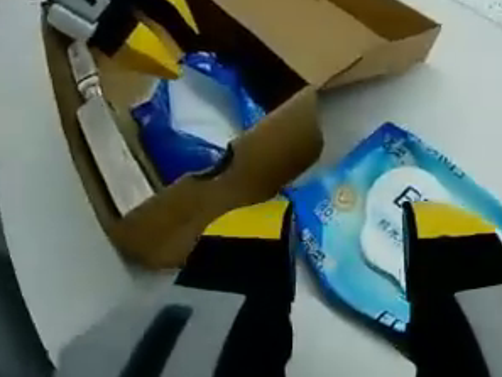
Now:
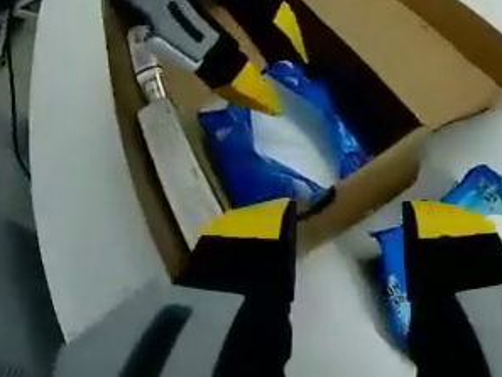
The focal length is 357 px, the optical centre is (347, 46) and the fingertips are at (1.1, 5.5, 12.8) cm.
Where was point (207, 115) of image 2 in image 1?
[137, 109]
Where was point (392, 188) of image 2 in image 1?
[291, 146]
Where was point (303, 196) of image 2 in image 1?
[215, 162]
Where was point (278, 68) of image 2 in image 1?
[194, 58]
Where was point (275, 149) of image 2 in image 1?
[191, 126]
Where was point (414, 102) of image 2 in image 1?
[302, 66]
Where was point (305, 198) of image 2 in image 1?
[215, 163]
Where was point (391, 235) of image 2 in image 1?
[302, 192]
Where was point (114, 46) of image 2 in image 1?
[54, 60]
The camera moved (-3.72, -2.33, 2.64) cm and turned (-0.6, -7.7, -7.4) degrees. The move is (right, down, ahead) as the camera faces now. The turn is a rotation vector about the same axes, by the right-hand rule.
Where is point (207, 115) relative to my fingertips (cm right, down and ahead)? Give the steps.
Same point in image 1: (137, 109)
Lens distortion: large, but it mostly cancels out here
Without the rotation = (137, 109) rotated by (0.6, 7.7, 7.4) degrees = (192, 78)
Shift in y = 78 - 115 = -37 px
Pixels from centre = 78 - 46 = 32 px
Depth = (focal length * move down - pixels from centre * move ahead) / shift = (357 * (-2.33) - 32 * 2.64) / (-37) = (-831.81 - 84.48) / (-37) = -916.29 / (-37) = 24.8 cm
Right of the camera ~ -10.5 cm
Down from the camera ~ 5.2 cm
From the fingertips = (right, down, depth) - fingertips = (-10.5, 5.2, 24.8) - (1.1, 5.5, 12.8) = (-11.6, -0.3, 12.0) cm
Is that point where the fingertips would close? no
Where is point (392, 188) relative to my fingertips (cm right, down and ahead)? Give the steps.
Same point in image 1: (291, 146)
Lens distortion: too large to triangulate
Estimated depth ~ 21.4 cm
Right of the camera ~ 2.9 cm
Down from the camera ~ 9.1 cm
From the fingertips = (right, down, depth) - fingertips = (2.9, 9.1, 21.4) - (1.1, 5.5, 12.8) = (1.8, 3.6, 8.6) cm
Is that point where the fingertips would close? no
